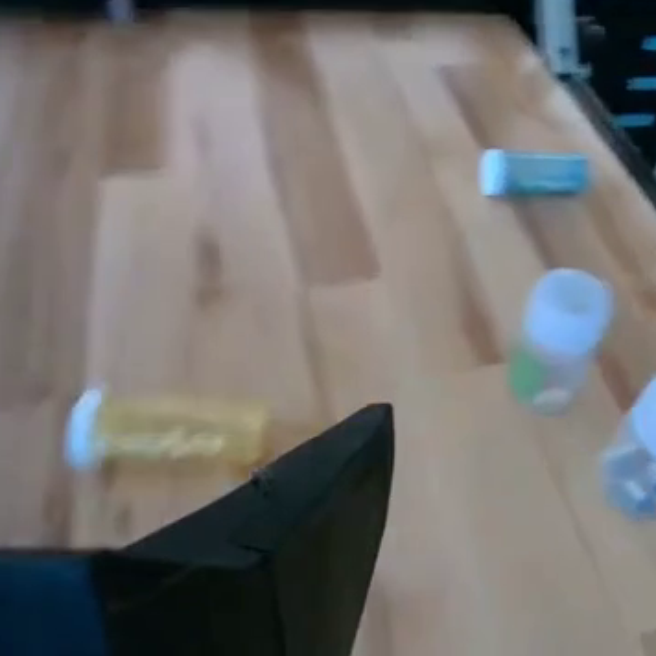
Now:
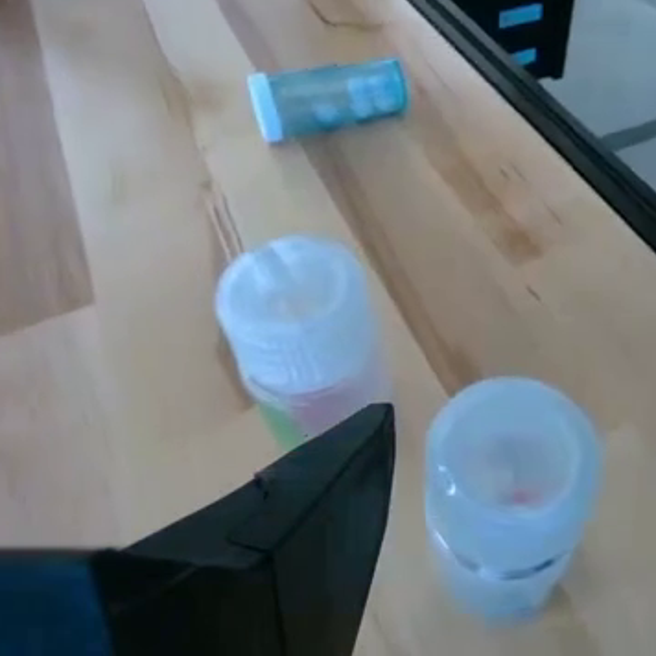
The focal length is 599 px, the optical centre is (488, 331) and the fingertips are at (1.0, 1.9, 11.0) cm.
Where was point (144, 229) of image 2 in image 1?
[409, 236]
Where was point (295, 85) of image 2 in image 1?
[515, 163]
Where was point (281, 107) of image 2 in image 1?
[505, 176]
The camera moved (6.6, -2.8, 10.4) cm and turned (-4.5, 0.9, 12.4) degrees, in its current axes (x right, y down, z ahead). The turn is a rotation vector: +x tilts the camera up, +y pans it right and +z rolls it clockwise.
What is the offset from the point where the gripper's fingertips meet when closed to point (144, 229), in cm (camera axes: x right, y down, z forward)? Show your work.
Same point in image 1: (409, 236)
Lens distortion: small
With the camera's turn undone = (409, 236) rotated by (4.5, -0.9, -12.4) degrees = (374, 208)
Shift in x = 374 - 144 = 230 px
Pixels from centre = 374 - 488 = -114 px
Depth = (focal length * move right - pixels from centre * move ahead) / shift = (599 * 6.6 - (-114) * 10.4) / 230 = (3953.4 - (-1185.6)) / 230 = 5139 / 230 = 22.3 cm
Right of the camera = (x - centre x) * depth / focal length = (144 - 488) * 22.3 / 599 = -12.8 cm
Down from the camera = (y - centre y) * depth / focal length = (229 - 331) * 22.3 / 599 = -3.8 cm
Offset = (right, down, depth) - fingertips = (-12.8, -3.8, 22.3) - (1.0, 1.9, 11.0) = (-13.8, -5.7, 11.3) cm
Would closing now pinch that exact spot? no
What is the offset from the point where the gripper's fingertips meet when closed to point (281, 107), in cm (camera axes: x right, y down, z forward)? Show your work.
Same point in image 1: (505, 176)
Lens distortion: small
With the camera's turn undone = (505, 176) rotated by (4.5, -0.9, -12.4) degrees = (456, 126)
Shift in x = 456 - 281 = 175 px
Pixels from centre = 456 - 488 = -32 px
Depth = (focal length * move right - pixels from centre * move ahead) / shift = (599 * 6.6 - (-32) * 10.4) / 175 = (3953.4 - (-332.8)) / 175 = 4286.2 / 175 = 24.5 cm
Right of the camera = (x - centre x) * depth / focal length = (281 - 488) * 24.5 / 599 = -8.5 cm
Down from the camera = (y - centre y) * depth / focal length = (107 - 331) * 24.5 / 599 = -9.2 cm
Offset = (right, down, depth) - fingertips = (-8.5, -9.2, 24.5) - (1.0, 1.9, 11.0) = (-9.5, -11.1, 13.5) cm
Would closing now pinch that exact spot? no
